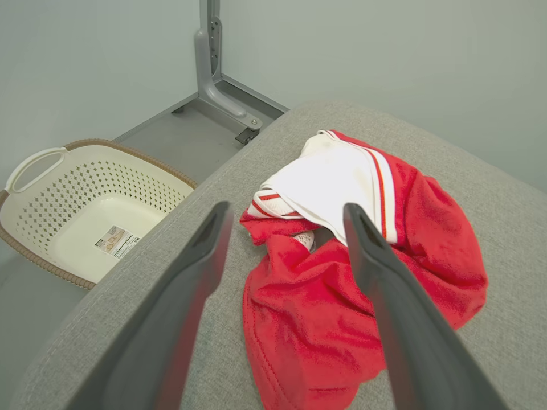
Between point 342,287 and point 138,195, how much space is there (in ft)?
1.813

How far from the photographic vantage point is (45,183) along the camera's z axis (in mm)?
491

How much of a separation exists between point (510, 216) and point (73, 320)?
41.4cm

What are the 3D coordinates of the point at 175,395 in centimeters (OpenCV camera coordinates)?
(-2.2, 4.3, 6.2)

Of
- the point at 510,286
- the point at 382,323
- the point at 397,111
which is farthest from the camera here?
the point at 397,111

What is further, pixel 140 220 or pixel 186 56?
pixel 186 56

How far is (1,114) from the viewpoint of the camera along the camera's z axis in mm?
400

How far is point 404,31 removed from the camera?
1.776ft

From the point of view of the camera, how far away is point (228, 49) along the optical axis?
0.802 meters

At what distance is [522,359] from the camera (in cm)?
19.9

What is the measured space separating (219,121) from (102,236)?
0.447 m

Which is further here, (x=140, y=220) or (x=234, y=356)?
(x=140, y=220)

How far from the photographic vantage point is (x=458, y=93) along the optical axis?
559 millimetres

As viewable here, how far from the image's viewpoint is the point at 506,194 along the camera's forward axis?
314 mm

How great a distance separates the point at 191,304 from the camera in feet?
0.233

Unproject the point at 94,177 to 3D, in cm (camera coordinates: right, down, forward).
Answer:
(-36.7, -5.7, 57.0)

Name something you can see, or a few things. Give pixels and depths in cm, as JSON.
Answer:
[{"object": "crumpled garment", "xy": [314, 318], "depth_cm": 16.8}]

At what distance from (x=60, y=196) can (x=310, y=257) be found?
1.814ft
